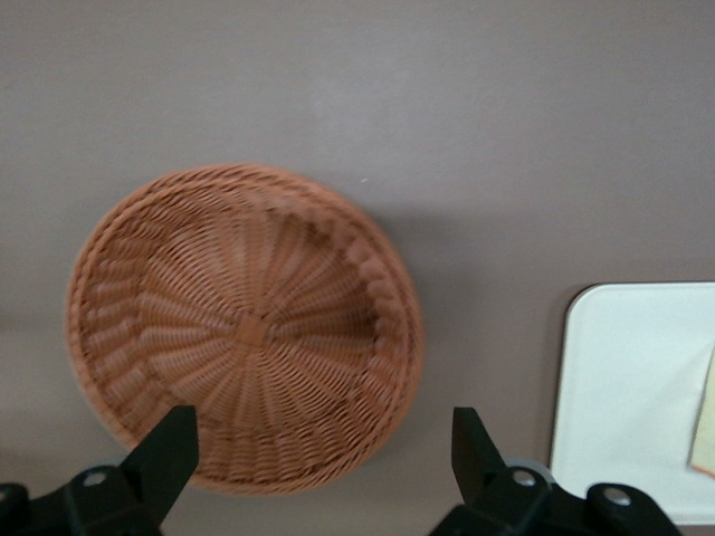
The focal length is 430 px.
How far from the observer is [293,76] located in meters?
0.355

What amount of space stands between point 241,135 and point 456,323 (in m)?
0.255

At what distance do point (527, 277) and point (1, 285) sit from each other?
0.486m

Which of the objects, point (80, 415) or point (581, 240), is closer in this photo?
point (581, 240)

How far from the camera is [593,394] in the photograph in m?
0.425

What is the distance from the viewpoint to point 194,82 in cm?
35.6

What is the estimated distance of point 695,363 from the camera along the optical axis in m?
0.417

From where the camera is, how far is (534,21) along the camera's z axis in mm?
345

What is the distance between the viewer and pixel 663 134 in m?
0.367

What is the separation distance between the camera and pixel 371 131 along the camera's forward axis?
36.6 cm

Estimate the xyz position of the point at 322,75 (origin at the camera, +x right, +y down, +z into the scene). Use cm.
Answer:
(-3.1, -16.3, 35.5)

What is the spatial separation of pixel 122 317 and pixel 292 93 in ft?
0.807

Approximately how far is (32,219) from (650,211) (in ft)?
1.806

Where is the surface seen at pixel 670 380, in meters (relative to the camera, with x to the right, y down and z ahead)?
(0.303, 0.104, 0.421)

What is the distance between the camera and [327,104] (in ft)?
1.182

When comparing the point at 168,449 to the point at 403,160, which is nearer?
the point at 168,449

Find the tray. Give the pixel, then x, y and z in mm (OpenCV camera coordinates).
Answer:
(626, 391), at (262, 116, 424)

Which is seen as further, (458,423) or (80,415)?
(80,415)
